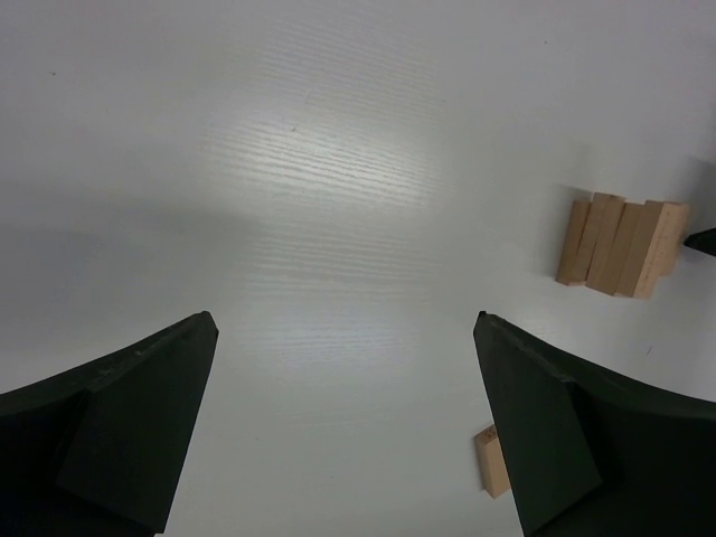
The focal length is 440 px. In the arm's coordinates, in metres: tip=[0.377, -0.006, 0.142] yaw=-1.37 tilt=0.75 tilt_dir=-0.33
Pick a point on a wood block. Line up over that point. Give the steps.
Wood block: pixel (496, 480)
Spot straight below the gripper: (255, 253)
Gap right in the picture ≈ 0.216 m
Gap up in the picture ≈ -0.245 m
Picture right, in the arm's axes = (cos(yaw), sin(yaw)) = (cos(-1.37), sin(-1.37)) = (0.199, -0.980)
Picture up, in the arm's axes = (-sin(yaw), cos(yaw)) = (0.980, 0.199)
Move = gap right · picture right + gap up · picture up = 0.216 · (0.199, -0.980) + (-0.245) · (0.980, 0.199) = (-0.197, -0.260) m
Goal = tip + move = (0.377, -0.006) + (-0.197, -0.260) = (0.180, -0.266) m
Distance to move = √((-0.197)² + (-0.260)²) = 0.326 m
Lined up already (within 0.02 m)? 0.326 ≥ 0.02, so no
